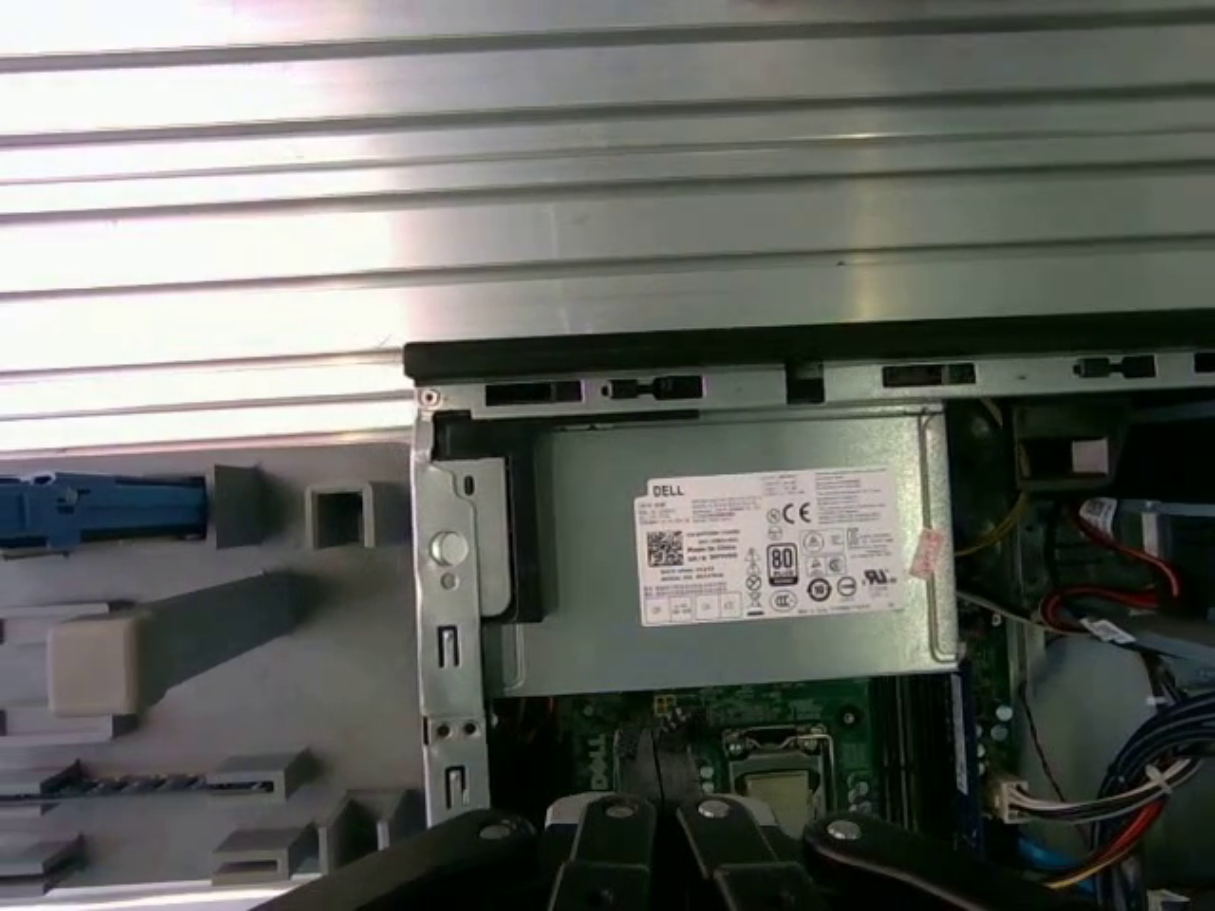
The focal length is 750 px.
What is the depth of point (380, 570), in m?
0.367
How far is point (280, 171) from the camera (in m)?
0.377
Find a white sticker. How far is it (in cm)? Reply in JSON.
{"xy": [773, 545], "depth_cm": 21.8}
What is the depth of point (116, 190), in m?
0.375
